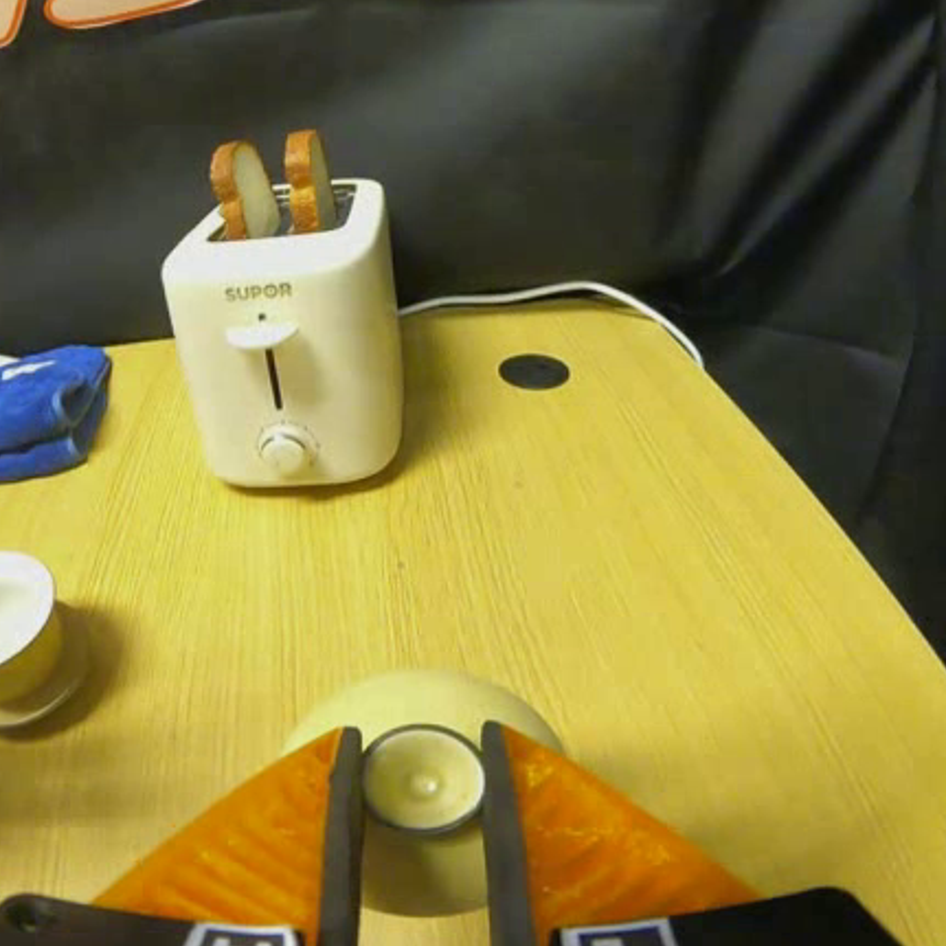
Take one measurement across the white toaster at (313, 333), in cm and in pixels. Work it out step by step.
Physical span ≈ 13.0 cm
Edge pixels: (177, 349), (398, 324)
Span in pixels = √((398 − 177)² + (349 − 324)²) = 222 px
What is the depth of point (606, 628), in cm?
33.6
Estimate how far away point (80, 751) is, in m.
0.28
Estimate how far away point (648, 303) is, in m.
0.63
